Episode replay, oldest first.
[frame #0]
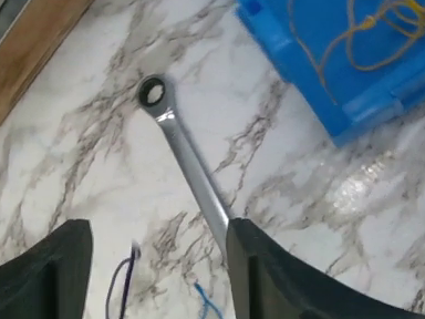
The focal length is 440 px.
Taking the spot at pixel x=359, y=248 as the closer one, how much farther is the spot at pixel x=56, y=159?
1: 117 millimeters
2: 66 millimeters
1

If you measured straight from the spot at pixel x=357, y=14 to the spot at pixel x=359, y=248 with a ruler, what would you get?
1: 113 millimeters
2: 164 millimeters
2

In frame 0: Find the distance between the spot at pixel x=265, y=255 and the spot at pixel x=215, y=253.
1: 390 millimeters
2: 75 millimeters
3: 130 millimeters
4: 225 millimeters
4

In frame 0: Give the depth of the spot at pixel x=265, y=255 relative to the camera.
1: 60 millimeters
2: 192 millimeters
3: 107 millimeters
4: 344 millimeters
3

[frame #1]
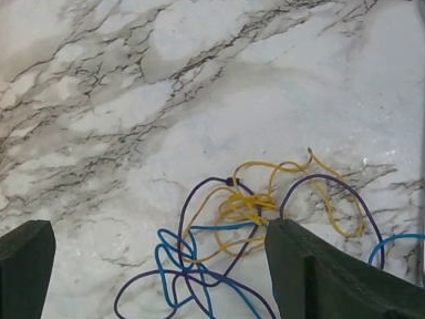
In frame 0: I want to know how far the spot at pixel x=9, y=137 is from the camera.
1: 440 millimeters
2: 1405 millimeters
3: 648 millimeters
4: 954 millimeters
1

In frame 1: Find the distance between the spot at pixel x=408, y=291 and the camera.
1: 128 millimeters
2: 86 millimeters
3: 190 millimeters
2

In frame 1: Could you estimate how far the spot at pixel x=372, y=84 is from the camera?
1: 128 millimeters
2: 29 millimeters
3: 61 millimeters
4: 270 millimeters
4

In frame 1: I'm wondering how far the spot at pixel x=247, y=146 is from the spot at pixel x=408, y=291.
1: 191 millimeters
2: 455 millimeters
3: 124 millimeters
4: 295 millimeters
1

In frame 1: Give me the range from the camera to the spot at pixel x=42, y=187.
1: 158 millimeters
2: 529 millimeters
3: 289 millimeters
3

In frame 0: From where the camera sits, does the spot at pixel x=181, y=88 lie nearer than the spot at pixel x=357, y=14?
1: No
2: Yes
1

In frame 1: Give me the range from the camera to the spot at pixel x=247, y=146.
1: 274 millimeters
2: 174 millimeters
1

